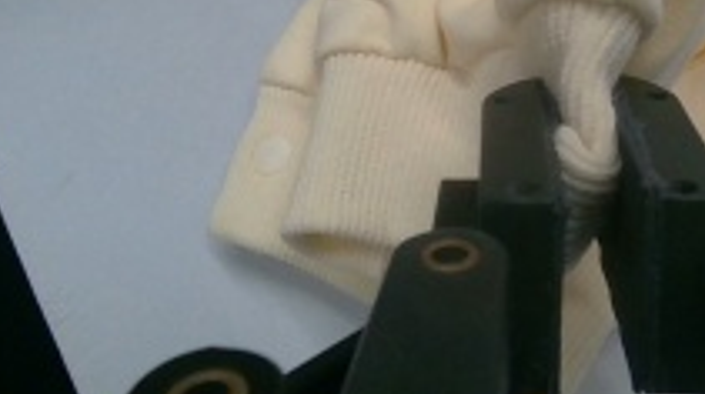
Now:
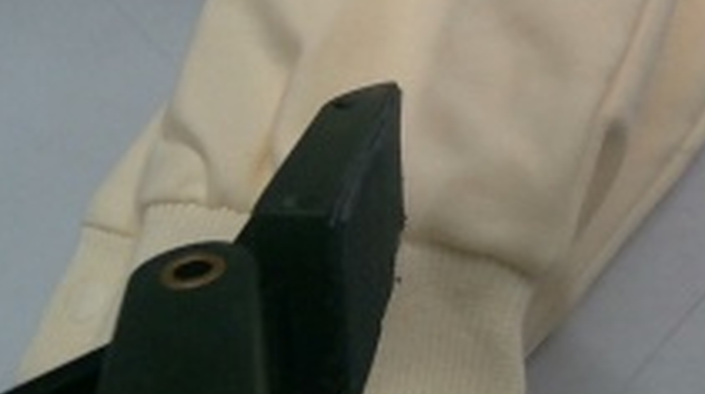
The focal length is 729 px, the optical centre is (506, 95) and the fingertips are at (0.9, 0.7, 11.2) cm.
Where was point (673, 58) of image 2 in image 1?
out of view
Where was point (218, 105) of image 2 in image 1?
out of view
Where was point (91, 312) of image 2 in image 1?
[277, 166]
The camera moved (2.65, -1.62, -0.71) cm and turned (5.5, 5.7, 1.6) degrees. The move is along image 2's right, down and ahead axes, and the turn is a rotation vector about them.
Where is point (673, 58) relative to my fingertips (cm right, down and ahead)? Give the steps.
In image 1: out of view, so can't triangulate
Depth by eye ≈ 19.4 cm
Right of the camera = (x - centre x) × depth / focal length = (673 - 506) × 19.4 / 729 = 4.4 cm
Down from the camera = (y - centre y) × depth / focal length = (58 - 95) × 19.4 / 729 = -1.0 cm
Offset = (right, down, depth) - fingertips = (4.4, -1.0, 19.4) - (0.9, 0.7, 11.2) = (3.5, -1.7, 8.2) cm
Between the fingers? no
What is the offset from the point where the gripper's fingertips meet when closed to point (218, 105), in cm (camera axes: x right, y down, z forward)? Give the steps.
In image 1: out of view, so can't triangulate
Depth by eye ≈ 14.6 cm
Right of the camera = (x - centre x) × depth / focal length = (218 - 506) × 14.6 / 729 = -5.8 cm
Down from the camera = (y - centre y) × depth / focal length = (105 - 95) × 14.6 / 729 = 0.2 cm
Offset = (right, down, depth) - fingertips = (-5.8, 0.2, 14.6) - (0.9, 0.7, 11.2) = (-6.7, -0.5, 3.4) cm
Between the fingers? no
